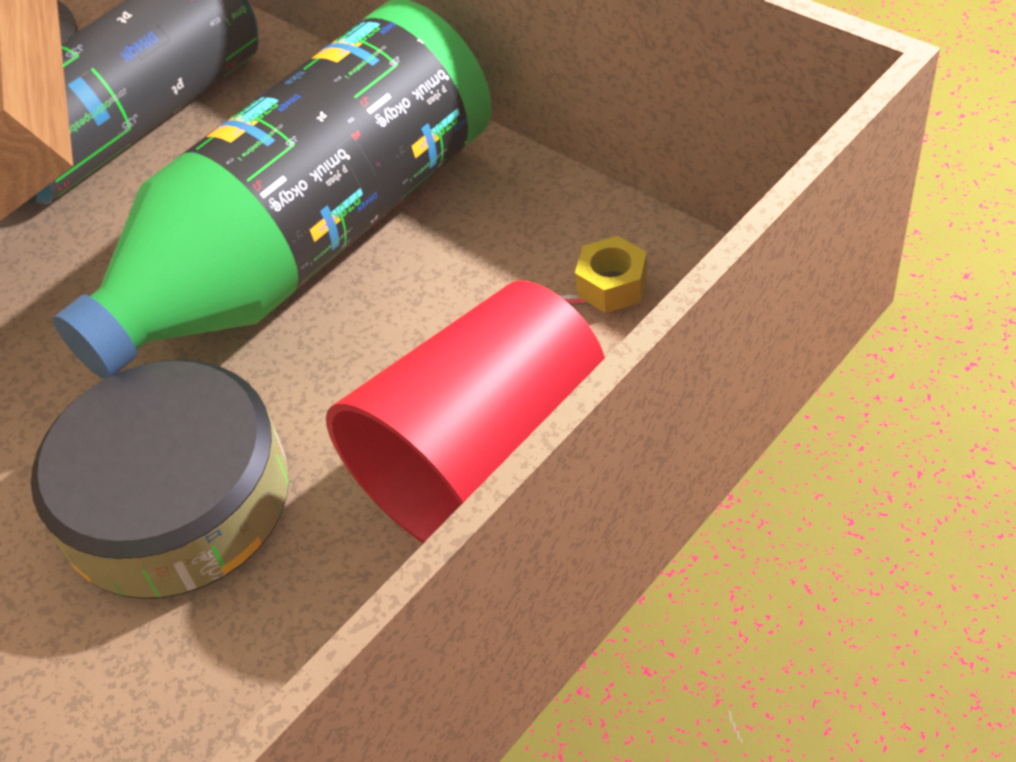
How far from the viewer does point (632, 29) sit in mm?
500

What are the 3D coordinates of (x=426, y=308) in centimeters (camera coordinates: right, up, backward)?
(-3.3, 2.9, -53.3)

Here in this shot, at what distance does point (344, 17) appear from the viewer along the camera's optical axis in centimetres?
62.8

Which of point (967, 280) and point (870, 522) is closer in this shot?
point (870, 522)

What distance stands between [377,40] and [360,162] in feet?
0.18

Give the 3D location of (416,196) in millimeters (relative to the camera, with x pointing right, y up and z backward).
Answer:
(-40, 81, -576)

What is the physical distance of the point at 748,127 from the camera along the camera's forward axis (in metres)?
0.49

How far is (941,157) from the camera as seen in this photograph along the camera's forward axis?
0.56m

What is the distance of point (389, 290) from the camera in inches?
21.30

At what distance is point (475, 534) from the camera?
0.32 metres

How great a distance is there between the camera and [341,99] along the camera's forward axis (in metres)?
0.51

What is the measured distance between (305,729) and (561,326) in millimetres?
184

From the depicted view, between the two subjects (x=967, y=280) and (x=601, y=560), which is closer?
(x=601, y=560)

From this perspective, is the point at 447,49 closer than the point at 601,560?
No

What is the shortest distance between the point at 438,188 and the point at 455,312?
0.07 m

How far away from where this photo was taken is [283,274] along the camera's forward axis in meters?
0.50

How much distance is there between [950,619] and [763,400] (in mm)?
93
